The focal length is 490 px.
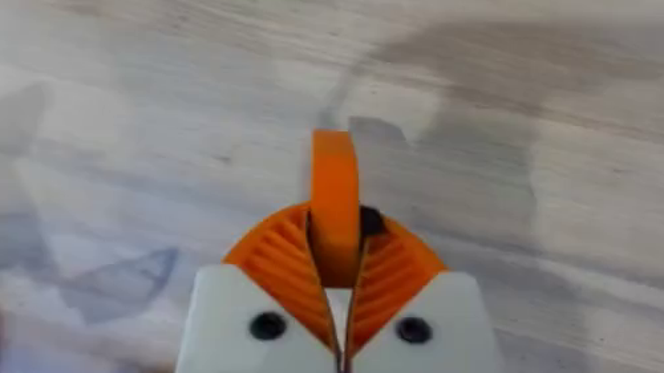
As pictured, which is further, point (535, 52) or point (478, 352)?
point (535, 52)

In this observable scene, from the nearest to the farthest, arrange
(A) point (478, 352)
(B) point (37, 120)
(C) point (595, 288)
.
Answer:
(A) point (478, 352)
(C) point (595, 288)
(B) point (37, 120)

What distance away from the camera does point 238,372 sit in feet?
0.414

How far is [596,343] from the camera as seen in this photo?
1.075ft

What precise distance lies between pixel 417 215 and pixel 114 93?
0.224 metres

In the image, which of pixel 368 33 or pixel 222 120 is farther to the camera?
pixel 222 120

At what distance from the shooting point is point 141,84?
0.332 meters

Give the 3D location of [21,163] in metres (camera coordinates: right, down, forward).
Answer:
(-0.230, -0.017, 0.360)

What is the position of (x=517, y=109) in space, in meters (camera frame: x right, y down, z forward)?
(0.115, -0.048, 0.303)

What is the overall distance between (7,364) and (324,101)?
35.1cm

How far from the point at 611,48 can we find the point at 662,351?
0.203 meters

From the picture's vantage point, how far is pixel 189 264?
0.360 metres

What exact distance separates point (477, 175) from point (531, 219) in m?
0.046

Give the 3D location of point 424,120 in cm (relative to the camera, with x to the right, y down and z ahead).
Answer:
(5.9, -4.2, 31.2)

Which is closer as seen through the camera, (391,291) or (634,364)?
(391,291)

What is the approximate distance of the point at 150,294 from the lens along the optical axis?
37.1 centimetres

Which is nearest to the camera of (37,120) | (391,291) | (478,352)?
(478,352)

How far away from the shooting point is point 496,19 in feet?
0.959

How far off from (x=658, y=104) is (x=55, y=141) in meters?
0.400

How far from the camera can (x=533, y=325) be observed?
1.088 ft

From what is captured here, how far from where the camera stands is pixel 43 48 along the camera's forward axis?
336mm

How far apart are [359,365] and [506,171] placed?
0.219 meters

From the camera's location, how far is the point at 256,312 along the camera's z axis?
0.145 metres
